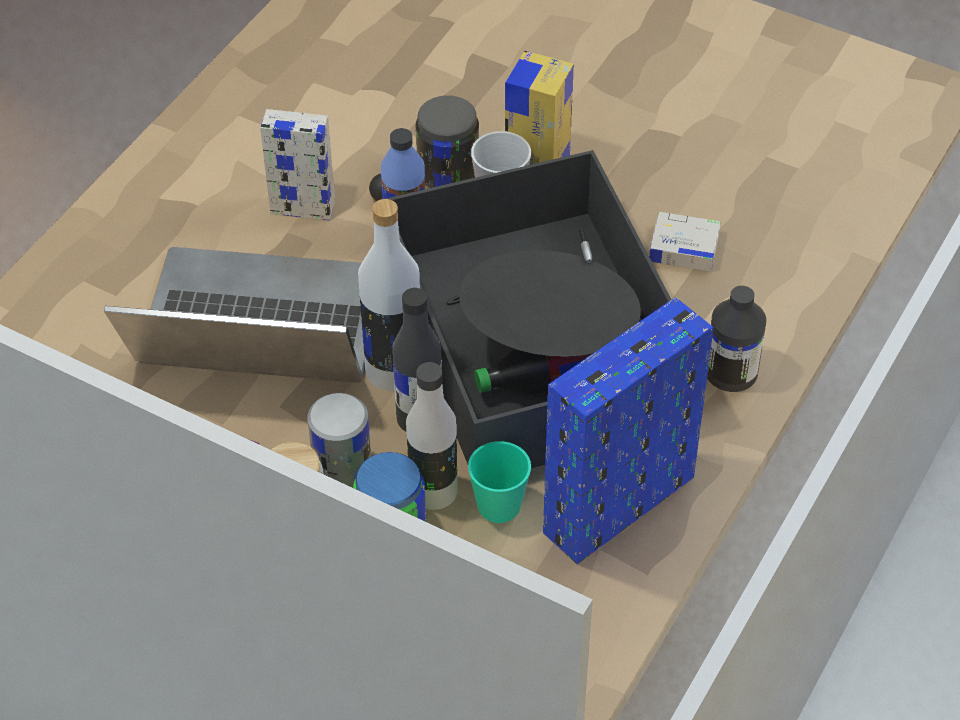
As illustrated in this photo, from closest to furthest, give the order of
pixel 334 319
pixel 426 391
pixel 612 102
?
pixel 426 391 < pixel 334 319 < pixel 612 102

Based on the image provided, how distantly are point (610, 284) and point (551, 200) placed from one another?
0.693ft

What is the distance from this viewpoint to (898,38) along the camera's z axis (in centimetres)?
401.2

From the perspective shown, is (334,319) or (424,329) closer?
(424,329)

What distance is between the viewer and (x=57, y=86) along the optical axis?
393.0 cm

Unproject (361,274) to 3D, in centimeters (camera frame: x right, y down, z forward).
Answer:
(-14.6, -10.6, 246.5)

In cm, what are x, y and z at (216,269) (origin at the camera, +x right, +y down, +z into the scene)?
(-35.9, -12.3, 271.9)

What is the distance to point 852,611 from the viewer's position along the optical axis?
10.216 feet

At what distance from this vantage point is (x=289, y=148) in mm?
2697

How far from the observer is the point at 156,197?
282.6 centimetres

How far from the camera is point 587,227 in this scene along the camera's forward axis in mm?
2780

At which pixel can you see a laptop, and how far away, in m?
[255, 298], 2.684 m

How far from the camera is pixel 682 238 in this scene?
2.733 meters

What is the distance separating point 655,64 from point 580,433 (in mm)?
948

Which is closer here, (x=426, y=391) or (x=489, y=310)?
(x=426, y=391)

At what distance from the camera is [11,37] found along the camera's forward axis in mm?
4025

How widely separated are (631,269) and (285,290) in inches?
18.37

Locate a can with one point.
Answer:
(340,435)

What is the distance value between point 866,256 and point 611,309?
417mm
